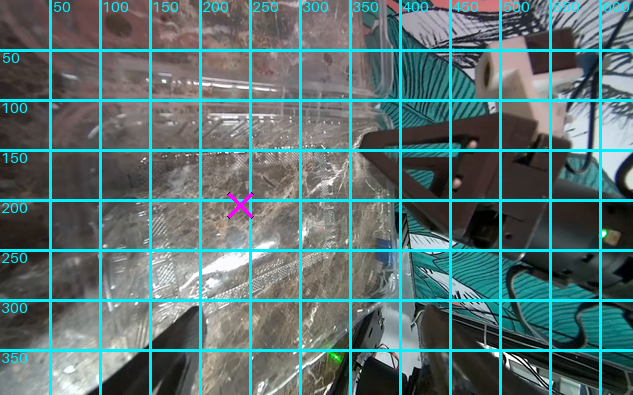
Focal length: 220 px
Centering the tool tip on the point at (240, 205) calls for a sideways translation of 5 cm to the left.
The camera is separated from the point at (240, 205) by 16 cm.
